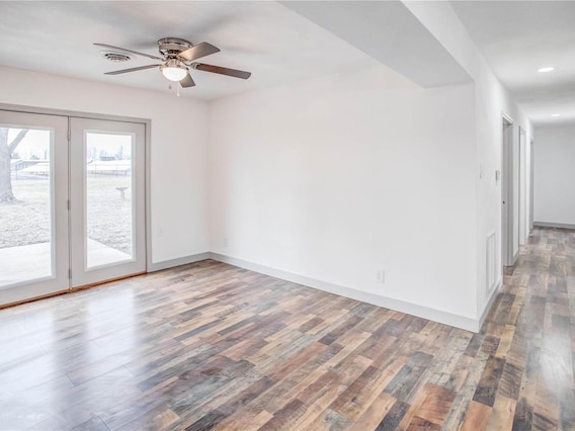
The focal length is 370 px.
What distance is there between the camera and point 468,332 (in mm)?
3226

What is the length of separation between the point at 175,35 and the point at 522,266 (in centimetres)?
551

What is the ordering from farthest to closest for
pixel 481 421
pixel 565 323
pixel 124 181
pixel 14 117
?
pixel 124 181 → pixel 14 117 → pixel 565 323 → pixel 481 421

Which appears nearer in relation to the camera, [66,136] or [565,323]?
[565,323]

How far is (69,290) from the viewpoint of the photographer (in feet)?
14.6

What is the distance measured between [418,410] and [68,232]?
423 cm

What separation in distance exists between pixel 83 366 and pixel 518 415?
2891 millimetres

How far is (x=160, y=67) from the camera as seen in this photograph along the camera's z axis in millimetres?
3107

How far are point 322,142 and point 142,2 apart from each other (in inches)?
93.0

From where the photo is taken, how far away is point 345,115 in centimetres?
404

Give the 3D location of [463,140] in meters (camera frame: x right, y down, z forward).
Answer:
(1.56, -0.67, 3.23)

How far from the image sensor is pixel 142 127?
5103mm

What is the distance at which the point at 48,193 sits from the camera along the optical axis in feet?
14.1

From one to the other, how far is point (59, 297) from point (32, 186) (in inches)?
51.1

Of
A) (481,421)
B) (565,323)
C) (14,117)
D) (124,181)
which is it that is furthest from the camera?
(124,181)

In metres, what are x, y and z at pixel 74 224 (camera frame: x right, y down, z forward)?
(-2.60, 0.11, 4.51)

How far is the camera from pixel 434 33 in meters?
2.14

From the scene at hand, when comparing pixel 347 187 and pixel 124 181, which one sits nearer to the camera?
pixel 347 187

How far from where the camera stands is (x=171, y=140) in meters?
5.39

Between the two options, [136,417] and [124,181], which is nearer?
[136,417]

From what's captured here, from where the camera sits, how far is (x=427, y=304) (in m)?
3.54

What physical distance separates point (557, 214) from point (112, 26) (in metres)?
10.2

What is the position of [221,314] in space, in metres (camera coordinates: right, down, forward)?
(-0.66, 0.99, 3.68)
